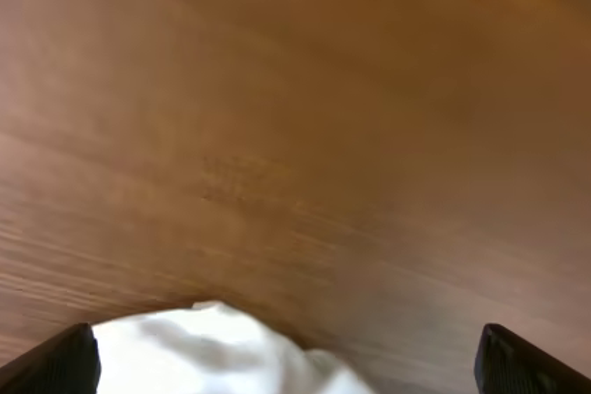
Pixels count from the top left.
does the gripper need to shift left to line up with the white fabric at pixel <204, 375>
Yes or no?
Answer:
yes
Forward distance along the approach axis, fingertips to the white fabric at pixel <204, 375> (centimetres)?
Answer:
5.8
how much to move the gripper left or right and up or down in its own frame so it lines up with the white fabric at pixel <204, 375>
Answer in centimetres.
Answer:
left: 3.4; down: 7.5
